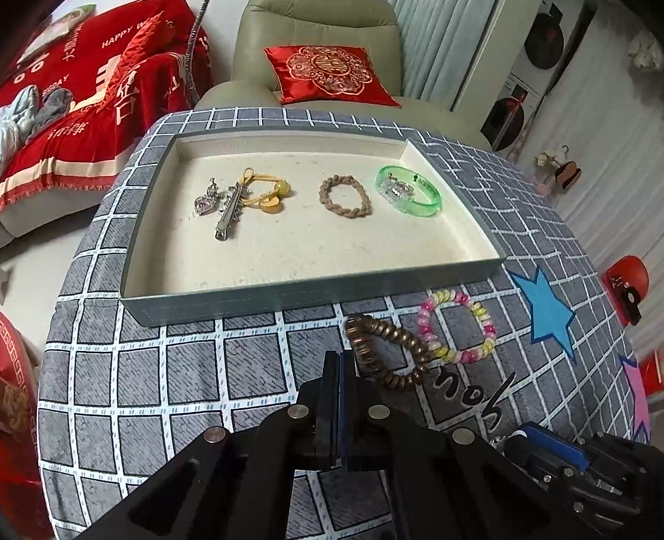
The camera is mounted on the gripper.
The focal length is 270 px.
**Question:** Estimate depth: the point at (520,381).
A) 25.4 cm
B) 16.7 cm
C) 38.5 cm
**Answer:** B)

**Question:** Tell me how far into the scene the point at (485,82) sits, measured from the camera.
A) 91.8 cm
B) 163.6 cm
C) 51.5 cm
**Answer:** A)

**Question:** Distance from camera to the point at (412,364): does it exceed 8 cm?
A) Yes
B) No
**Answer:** A)

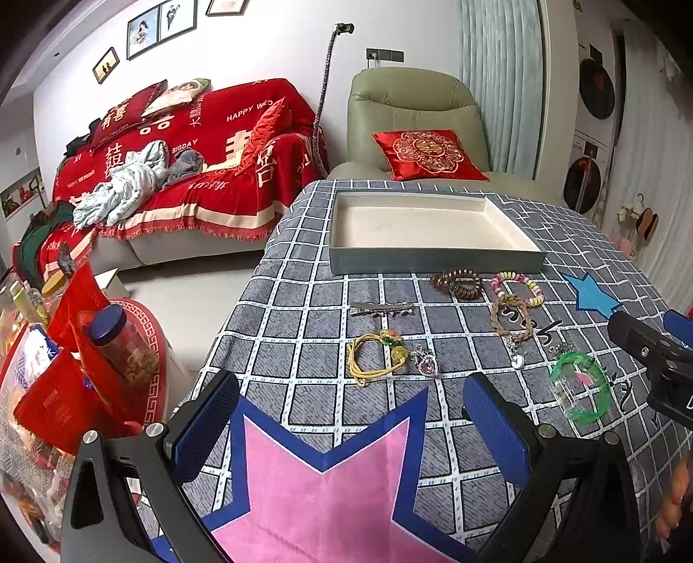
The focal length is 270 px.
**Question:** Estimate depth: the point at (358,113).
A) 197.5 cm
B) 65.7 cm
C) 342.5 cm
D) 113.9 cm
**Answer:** D)

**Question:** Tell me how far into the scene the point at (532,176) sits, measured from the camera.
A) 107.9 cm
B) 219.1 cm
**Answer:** A)

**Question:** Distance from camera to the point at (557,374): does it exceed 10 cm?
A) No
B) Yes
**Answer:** B)

